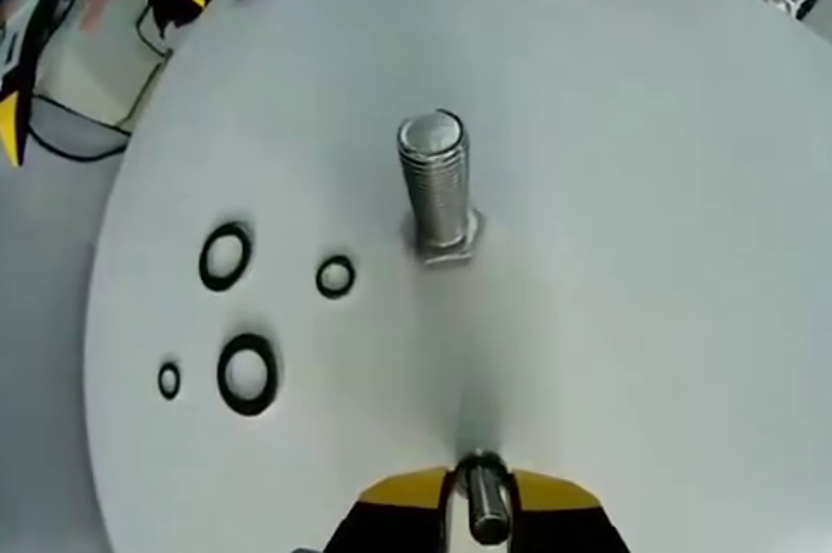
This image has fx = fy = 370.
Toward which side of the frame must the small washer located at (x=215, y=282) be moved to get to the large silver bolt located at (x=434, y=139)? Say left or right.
right

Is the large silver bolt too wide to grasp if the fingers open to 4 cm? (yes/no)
no

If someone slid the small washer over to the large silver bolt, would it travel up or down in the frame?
up

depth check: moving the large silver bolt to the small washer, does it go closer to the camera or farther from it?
farther

